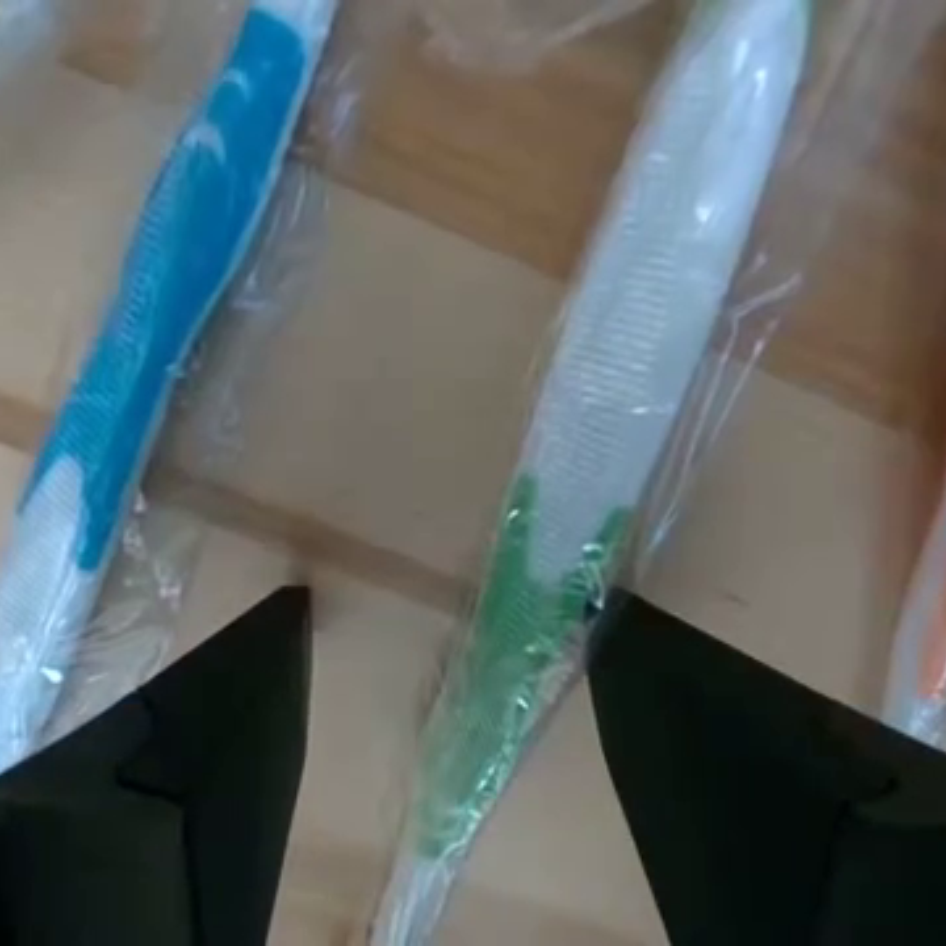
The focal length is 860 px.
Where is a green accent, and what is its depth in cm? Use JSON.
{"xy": [513, 671], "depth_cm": 10.5}
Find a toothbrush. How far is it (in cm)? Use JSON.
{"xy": [208, 195], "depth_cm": 8.2}
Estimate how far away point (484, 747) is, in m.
0.112
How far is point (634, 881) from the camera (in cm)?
12.3
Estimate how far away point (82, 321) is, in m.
0.090
